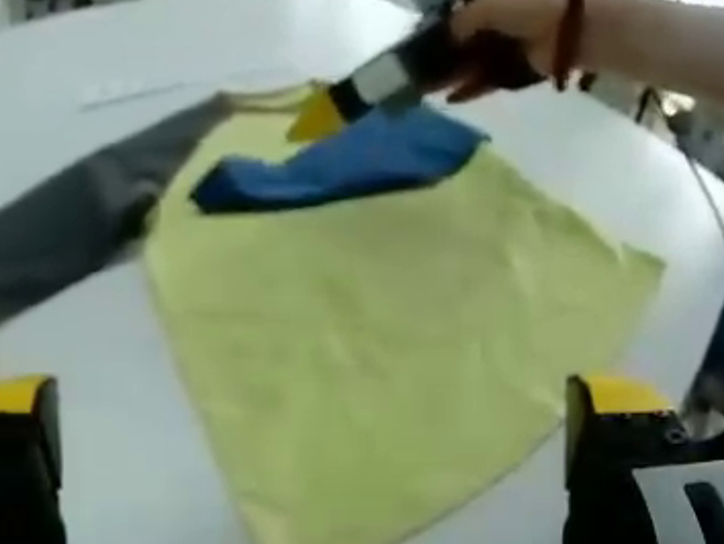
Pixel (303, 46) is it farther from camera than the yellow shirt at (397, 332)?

yes

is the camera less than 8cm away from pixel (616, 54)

no

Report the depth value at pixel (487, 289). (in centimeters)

28.8

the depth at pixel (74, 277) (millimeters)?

236

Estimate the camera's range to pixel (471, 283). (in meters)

0.291

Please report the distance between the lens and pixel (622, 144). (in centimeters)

51.5

